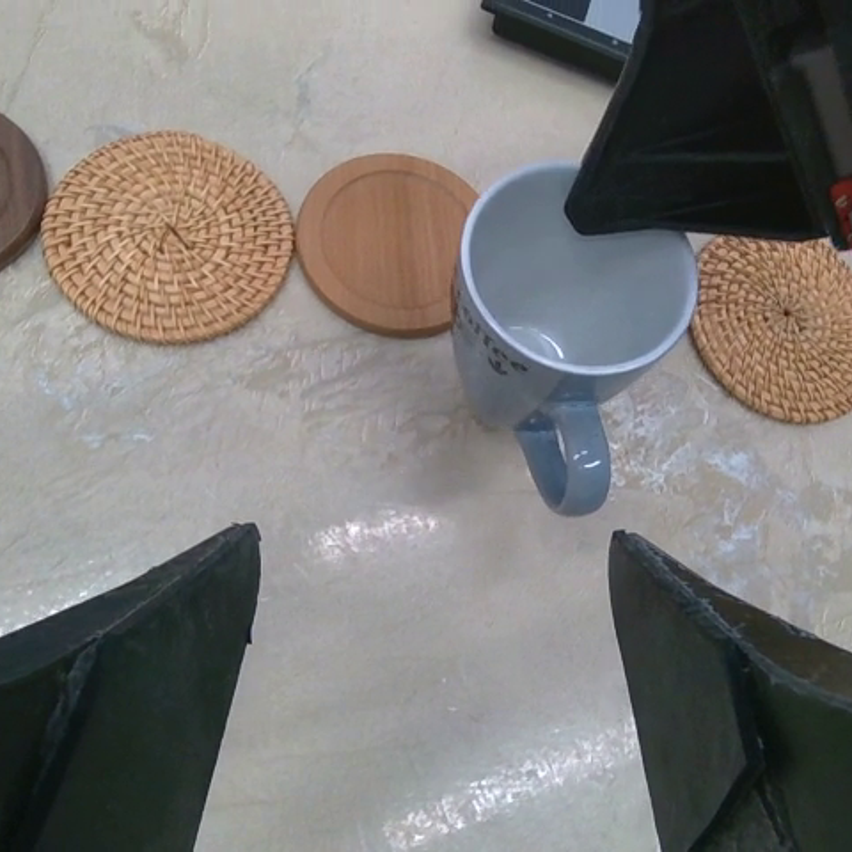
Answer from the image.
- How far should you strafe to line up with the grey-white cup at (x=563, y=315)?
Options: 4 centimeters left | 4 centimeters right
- 4 centimeters right
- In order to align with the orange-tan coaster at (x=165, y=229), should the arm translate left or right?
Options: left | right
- left
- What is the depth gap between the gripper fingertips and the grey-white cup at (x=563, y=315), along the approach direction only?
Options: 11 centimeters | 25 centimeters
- 11 centimeters
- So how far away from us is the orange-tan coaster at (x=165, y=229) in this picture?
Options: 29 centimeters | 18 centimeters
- 29 centimeters
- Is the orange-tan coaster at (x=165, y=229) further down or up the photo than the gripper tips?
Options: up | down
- up
